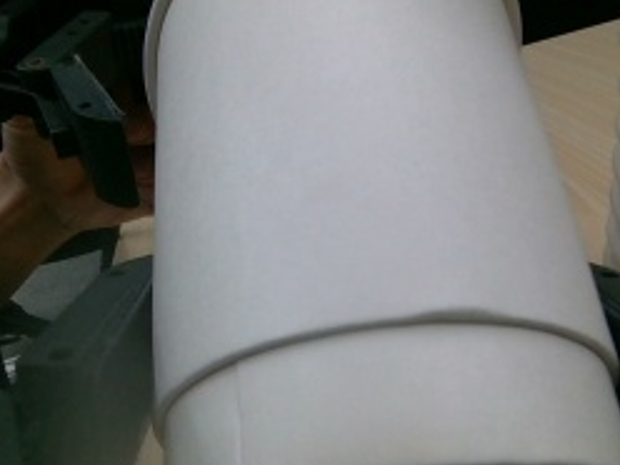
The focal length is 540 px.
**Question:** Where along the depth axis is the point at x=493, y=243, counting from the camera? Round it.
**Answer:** About 6 cm.

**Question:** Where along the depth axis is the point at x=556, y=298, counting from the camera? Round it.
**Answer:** About 7 cm.

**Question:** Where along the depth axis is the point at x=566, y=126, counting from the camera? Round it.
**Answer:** About 36 cm.

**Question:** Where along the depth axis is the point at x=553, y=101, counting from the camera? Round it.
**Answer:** About 40 cm.

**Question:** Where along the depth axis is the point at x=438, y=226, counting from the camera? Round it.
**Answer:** About 6 cm.

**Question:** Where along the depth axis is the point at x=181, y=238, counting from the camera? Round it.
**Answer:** About 7 cm.

